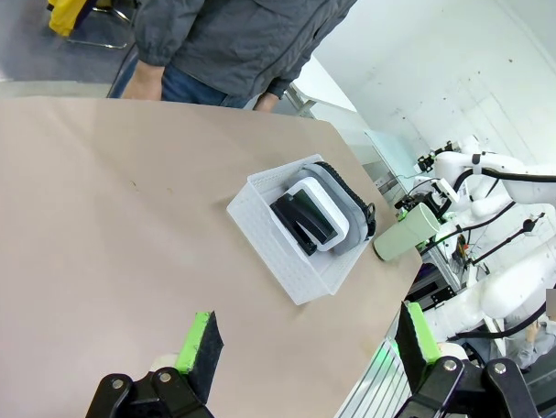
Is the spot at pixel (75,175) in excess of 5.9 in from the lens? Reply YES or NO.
YES.

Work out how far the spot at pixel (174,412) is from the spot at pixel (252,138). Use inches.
25.9 in.

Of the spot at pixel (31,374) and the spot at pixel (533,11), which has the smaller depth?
The spot at pixel (31,374).

